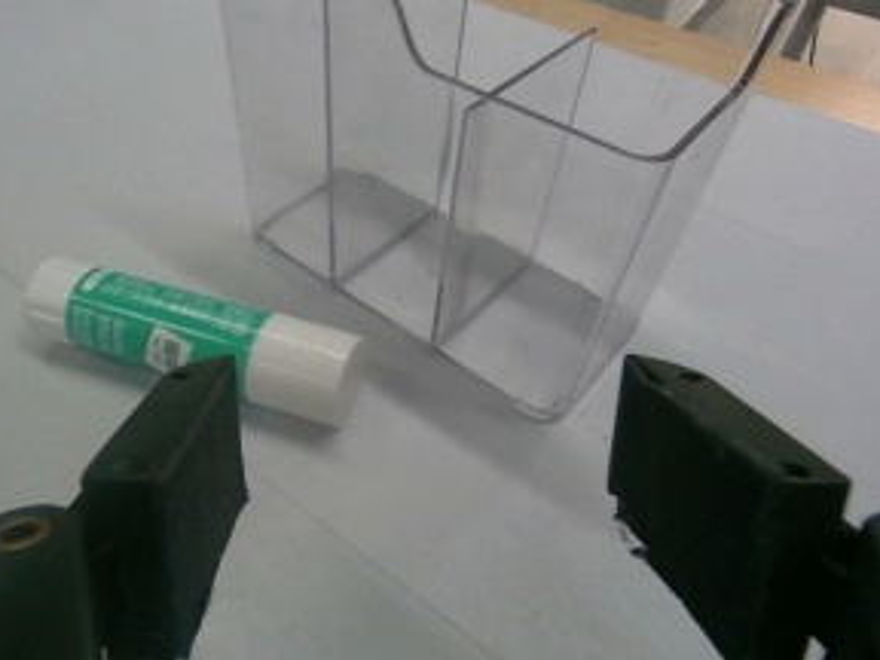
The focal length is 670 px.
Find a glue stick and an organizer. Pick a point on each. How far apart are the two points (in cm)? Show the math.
Glue stick: at (142, 322), depth: about 18.0 cm
Organizer: at (475, 187), depth: about 15.7 cm
Offset in the image plane: about 9.2 cm
Depth offset = 18.0 - 15.7 = 2.3 cm
Distance = sqrt(offset in the image plane^2 + depth offset^2) = sqrt(9.2^2 + 2.3^2) = 9.5 cm
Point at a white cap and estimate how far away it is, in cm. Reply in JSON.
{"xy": [304, 359], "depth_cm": 17.3}
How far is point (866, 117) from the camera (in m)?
0.342
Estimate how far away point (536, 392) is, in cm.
19.2
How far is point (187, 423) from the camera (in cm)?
7.9
